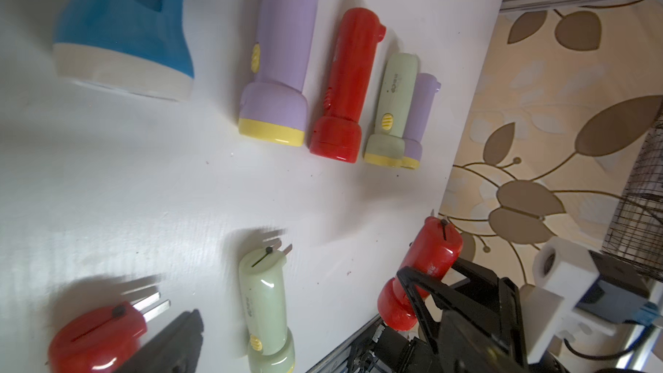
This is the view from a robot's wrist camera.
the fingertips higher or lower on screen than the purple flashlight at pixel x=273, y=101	Lower.
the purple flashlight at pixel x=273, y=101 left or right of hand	Left.
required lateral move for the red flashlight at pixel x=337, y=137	Right.
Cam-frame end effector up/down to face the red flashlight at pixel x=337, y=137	Up.
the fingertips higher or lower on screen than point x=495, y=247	Lower.
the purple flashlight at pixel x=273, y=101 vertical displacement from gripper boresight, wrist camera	6 centimeters up.
